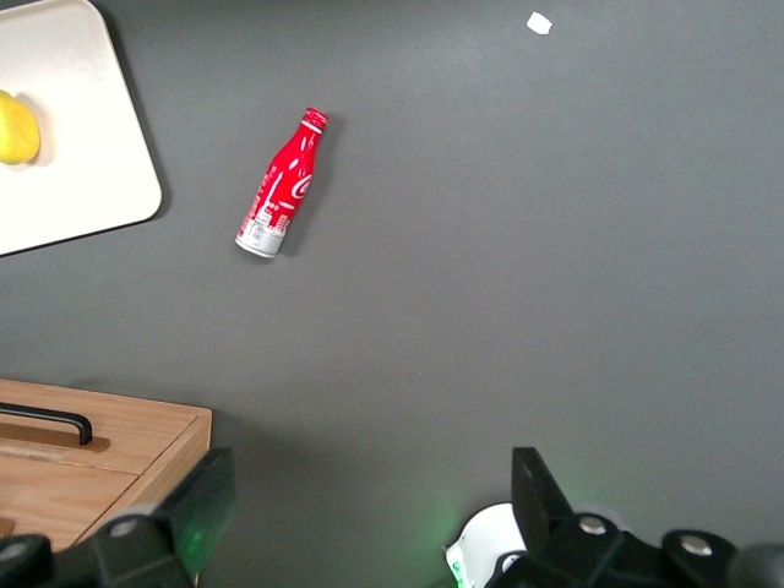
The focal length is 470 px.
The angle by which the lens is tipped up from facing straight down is 10 degrees.
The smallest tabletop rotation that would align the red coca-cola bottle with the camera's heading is 26 degrees.
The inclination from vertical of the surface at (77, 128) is 89 degrees.
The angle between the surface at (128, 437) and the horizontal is 86 degrees.
